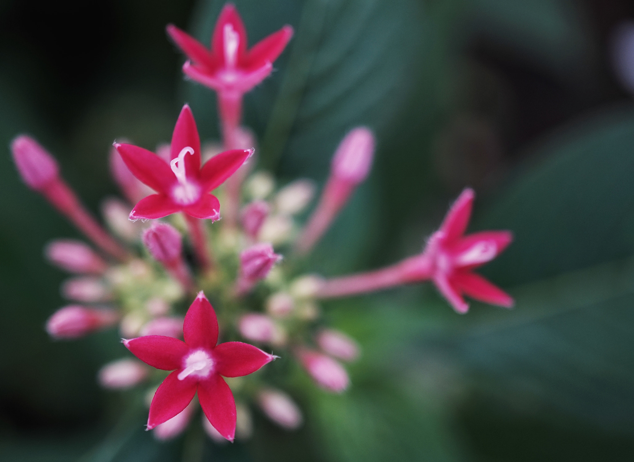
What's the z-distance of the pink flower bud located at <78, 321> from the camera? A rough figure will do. 10 centimeters.
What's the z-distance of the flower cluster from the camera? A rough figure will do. 11 centimeters.
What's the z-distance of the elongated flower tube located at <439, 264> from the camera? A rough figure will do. 9 centimeters.
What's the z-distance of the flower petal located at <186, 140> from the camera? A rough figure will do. 8 centimeters.
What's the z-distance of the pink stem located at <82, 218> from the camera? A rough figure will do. 11 centimeters.
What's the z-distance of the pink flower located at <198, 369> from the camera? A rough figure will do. 8 centimeters.
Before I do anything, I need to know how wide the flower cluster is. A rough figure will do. 5 centimeters.
